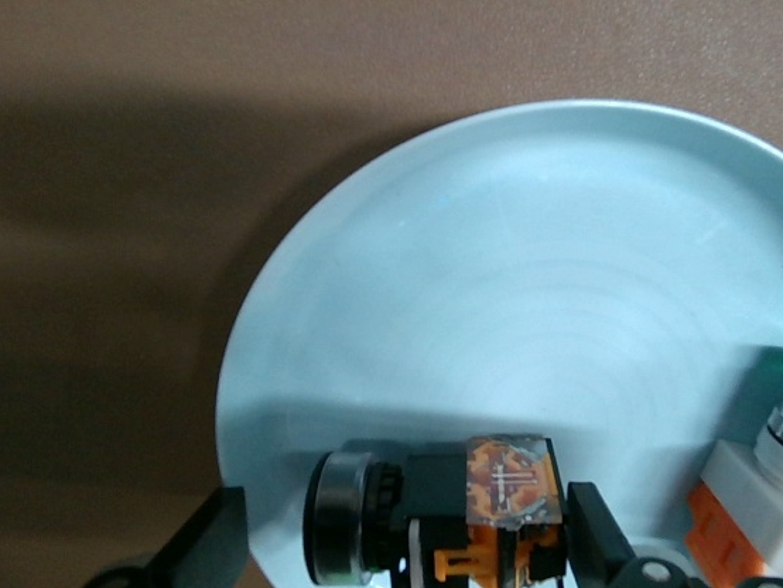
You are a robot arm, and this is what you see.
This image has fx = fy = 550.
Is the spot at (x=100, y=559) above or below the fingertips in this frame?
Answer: Below
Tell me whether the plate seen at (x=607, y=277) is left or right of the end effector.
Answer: Right
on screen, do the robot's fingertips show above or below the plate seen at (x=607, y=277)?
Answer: Below
